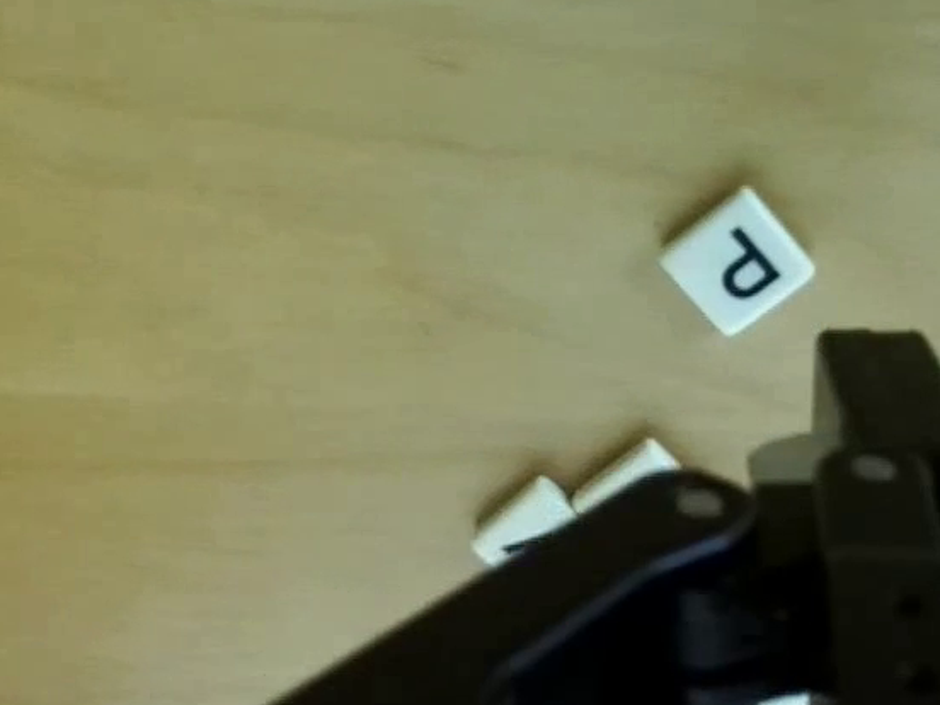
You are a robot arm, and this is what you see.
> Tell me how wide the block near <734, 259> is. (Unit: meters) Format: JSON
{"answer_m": 0.019}
